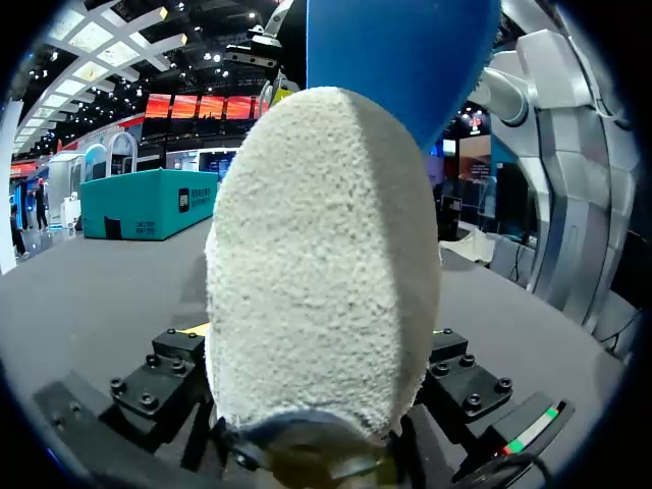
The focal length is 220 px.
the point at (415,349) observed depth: 4.5 cm
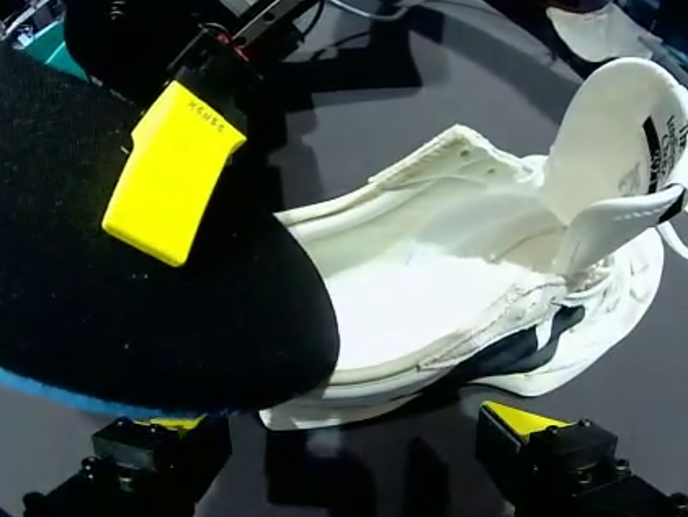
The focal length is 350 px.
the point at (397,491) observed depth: 15.7 cm
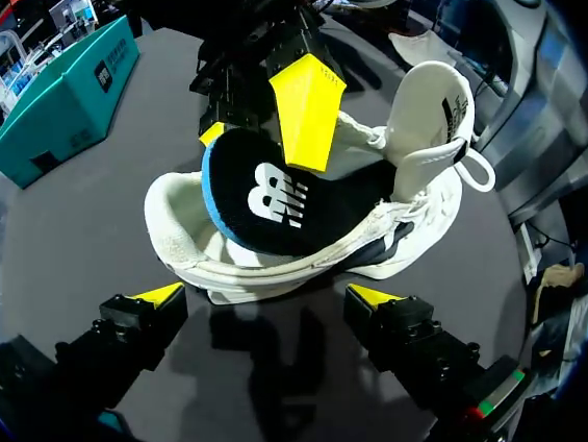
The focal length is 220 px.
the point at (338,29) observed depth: 44.8 cm
